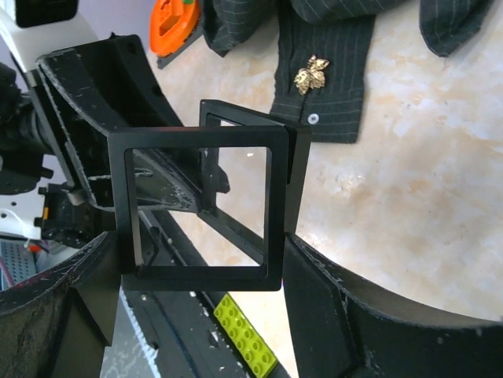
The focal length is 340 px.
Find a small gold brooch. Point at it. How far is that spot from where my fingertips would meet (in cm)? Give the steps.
Where the fingertips would meet: at (201, 238), depth ≈ 14.9 cm
Small gold brooch: at (309, 79), depth ≈ 37.5 cm
Ahead = object depth − fingertip depth = 37.5 − 14.9 = 22.6 cm
Right of the fingertips ≈ 11.3 cm
Down from the fingertips ≈ -14.4 cm
Total distance = √(ahead² + right² + down²) = √(22.6² + 11.3² + (-14.4)²) = 29.1 cm
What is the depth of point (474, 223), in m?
0.25
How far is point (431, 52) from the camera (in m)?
0.29
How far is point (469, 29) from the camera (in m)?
0.26
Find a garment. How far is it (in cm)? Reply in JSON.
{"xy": [320, 19], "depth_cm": 32.9}
